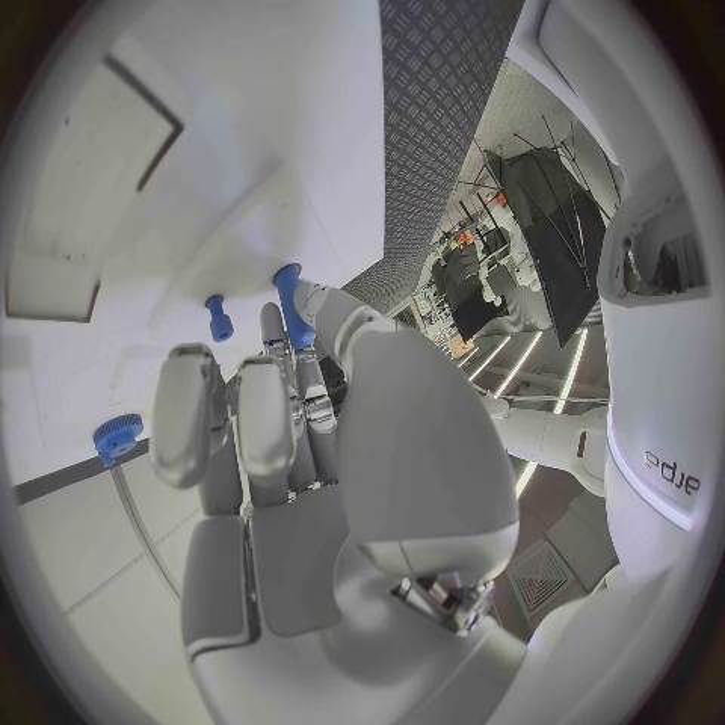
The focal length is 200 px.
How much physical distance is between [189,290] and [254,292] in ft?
0.155

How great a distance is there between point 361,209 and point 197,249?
10.0 centimetres

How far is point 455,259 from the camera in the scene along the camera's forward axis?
4.801 feet

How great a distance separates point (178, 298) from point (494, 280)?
8.061 ft

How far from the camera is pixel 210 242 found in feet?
0.235

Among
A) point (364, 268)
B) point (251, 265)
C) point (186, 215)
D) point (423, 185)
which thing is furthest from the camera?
point (364, 268)

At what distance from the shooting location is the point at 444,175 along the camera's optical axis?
0.445 feet

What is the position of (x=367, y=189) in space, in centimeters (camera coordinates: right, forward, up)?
(0.7, 10.8, 8.5)

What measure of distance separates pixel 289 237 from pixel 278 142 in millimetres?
51

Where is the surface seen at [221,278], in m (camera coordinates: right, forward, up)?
(-0.074, 0.095, 0.037)

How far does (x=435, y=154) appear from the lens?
10.9 centimetres

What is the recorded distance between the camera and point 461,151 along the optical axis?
0.114 metres

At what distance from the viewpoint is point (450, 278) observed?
166.4 centimetres

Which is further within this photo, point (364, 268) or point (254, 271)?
point (364, 268)

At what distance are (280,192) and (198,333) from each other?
9.9 cm

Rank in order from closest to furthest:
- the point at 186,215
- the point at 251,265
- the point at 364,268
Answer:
the point at 186,215, the point at 251,265, the point at 364,268

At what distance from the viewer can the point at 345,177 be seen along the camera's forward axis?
3.55 inches

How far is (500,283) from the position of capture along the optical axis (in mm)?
1799

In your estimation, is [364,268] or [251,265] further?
[364,268]

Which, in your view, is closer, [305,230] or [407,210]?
[305,230]

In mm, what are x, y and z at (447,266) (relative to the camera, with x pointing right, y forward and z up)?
(792, 1586, 661)

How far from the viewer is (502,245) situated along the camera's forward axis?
5.075 feet

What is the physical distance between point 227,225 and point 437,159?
0.141 metres
